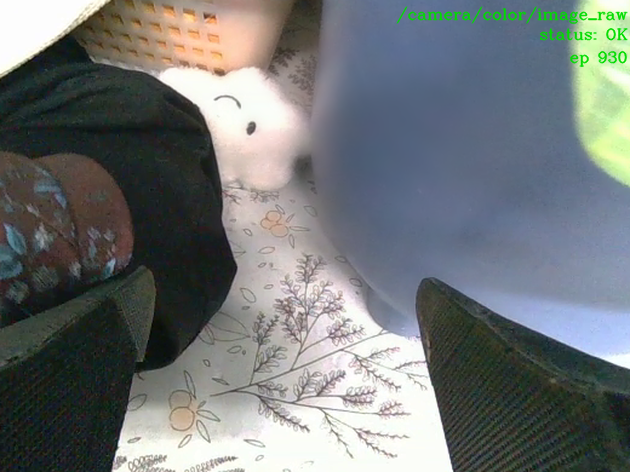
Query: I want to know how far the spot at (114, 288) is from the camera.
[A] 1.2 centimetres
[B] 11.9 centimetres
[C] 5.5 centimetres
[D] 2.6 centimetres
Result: B
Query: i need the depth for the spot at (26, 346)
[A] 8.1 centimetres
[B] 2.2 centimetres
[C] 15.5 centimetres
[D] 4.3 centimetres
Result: A
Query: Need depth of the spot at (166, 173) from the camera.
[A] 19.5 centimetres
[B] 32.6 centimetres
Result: A
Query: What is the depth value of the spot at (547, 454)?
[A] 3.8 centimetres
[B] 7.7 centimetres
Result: B
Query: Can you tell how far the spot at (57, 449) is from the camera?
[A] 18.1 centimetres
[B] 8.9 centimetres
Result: B
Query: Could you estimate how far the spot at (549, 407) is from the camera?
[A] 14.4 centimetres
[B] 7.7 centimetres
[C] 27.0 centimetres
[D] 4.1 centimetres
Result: B
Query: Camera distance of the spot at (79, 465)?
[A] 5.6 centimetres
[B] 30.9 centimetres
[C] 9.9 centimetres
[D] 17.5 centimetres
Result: C
